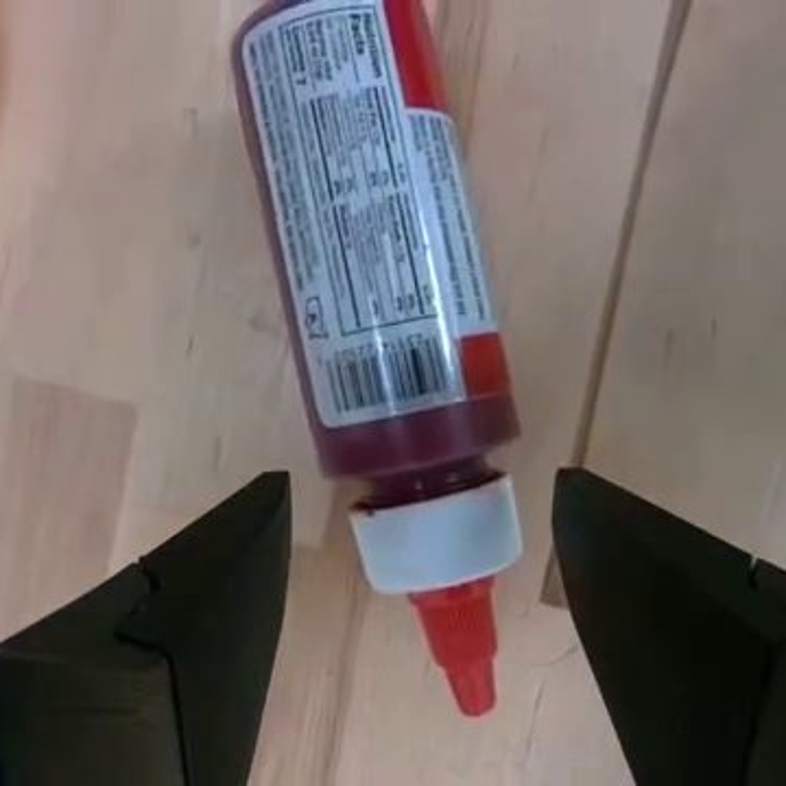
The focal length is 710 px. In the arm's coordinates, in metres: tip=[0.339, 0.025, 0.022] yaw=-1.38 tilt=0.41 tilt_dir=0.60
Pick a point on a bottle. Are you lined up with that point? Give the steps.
Bottle: at (339, 79)
Where the gripper would land: (444, 504)
Gap right in the picture ≈ -0.016 m
Gap up in the picture ≈ 0.066 m
Picture right, in the arm's axes = (cos(yaw), sin(yaw)) = (cos(-1.38), sin(-1.38)) = (0.190, -0.982)
Picture up, in the arm's axes = (-sin(yaw), cos(yaw)) = (0.982, 0.190)
Move = gap right × picture right + gap up × picture up = -0.016 × (0.190, -0.982) + 0.066 × (0.982, 0.190) = (0.062, 0.028) m
New position = tip + move = (0.339, 0.025) + (0.062, 0.028) = (0.401, 0.053) m
Length of the move = √(0.062² + 0.028²) = 0.068 m
Lined up (within 0.02 m)? 0.068 ≥ 0.02, so no
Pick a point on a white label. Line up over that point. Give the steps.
White label: at (363, 164)
Where the gripper would land: (444, 504)
Gap right in the picture ≈ -0.012 m
Gap up in the picture ≈ 0.052 m
Picture right, in the arm's axes = (cos(yaw), sin(yaw)) = (cos(-1.38), sin(-1.38)) = (0.190, -0.982)
Picture up, in the arm's axes = (-sin(yaw), cos(yaw)) = (0.982, 0.190)
Move = gap right × picture right + gap up × picture up = -0.012 × (0.190, -0.982) + 0.052 × (0.982, 0.190) = (0.049, 0.022) m
New position = tip + move = (0.339, 0.025) + (0.049, 0.022) = (0.388, 0.047) m
Length of the move = √(0.049² + 0.022²) = 0.054 m
Already lined up (within 0.02 m)? 0.054 ≥ 0.02, so no
